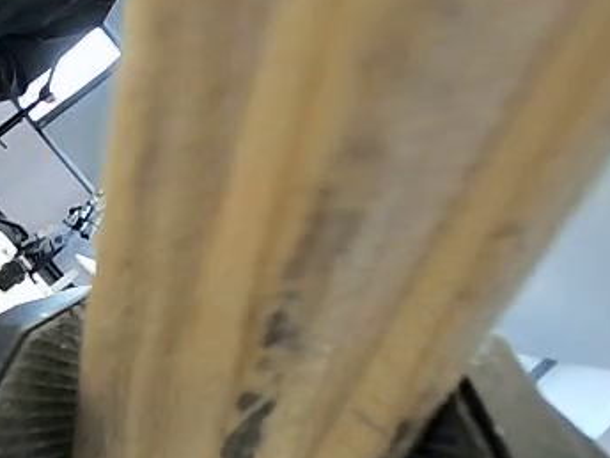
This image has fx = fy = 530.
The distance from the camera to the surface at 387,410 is 63 mm.
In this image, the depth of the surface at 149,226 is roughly 60 mm.
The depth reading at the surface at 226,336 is 62 mm.
